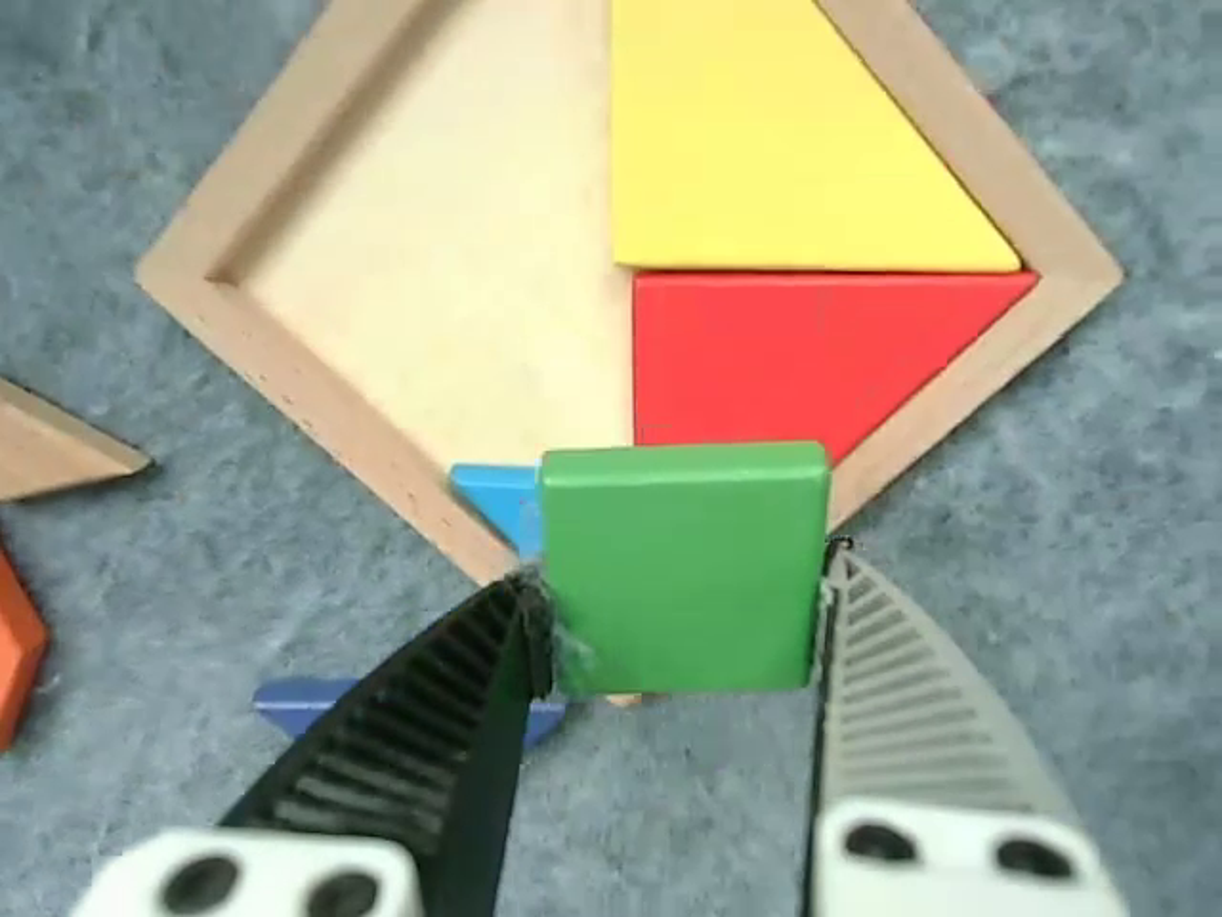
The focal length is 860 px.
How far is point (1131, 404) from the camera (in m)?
0.159
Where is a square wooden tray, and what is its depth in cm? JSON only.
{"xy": [287, 365], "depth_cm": 15.6}
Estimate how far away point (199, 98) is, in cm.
15.1
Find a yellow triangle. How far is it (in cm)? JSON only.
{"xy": [783, 132], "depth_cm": 13.9}
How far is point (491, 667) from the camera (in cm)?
10.7
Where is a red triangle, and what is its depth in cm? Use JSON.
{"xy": [802, 365], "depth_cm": 15.1}
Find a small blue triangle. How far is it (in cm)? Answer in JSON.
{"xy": [497, 509], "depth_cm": 16.2}
